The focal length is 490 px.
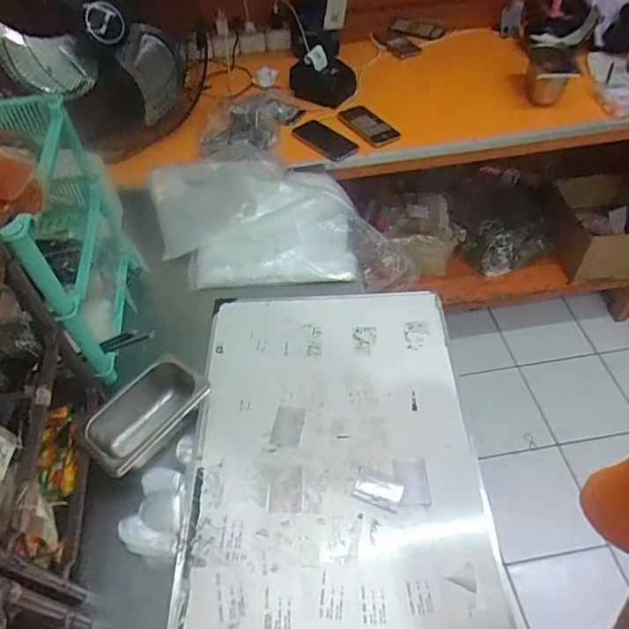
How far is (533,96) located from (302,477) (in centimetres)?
112.2

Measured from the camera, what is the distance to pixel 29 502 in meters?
0.51

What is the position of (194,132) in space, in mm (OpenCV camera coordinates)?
(-294, -444, 1198)

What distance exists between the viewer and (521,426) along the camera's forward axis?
5.165 ft

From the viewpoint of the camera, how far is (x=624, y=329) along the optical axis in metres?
1.75

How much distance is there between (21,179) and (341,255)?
0.52 meters

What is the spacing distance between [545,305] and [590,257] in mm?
226

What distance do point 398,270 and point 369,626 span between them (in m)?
0.60

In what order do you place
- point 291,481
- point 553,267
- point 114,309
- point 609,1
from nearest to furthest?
1. point 291,481
2. point 114,309
3. point 609,1
4. point 553,267

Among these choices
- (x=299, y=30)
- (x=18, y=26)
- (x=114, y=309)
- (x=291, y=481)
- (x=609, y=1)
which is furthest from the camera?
(x=299, y=30)

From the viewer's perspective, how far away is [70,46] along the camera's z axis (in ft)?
3.46

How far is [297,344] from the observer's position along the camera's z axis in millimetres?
798

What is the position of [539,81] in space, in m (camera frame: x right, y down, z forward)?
(0.536, -0.555, 1.169)

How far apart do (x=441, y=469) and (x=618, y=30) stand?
1.26 m

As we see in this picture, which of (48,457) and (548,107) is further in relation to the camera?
(548,107)

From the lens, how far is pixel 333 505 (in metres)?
0.63

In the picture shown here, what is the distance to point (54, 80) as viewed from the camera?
3.541 ft

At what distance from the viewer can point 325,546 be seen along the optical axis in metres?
0.60

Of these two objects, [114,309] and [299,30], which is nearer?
[114,309]

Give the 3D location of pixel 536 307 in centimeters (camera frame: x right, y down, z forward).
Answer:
(77.0, -2.6, 170.5)

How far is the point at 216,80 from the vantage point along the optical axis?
127.9cm

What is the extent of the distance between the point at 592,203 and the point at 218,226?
127.5cm

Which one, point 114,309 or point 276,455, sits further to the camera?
point 114,309
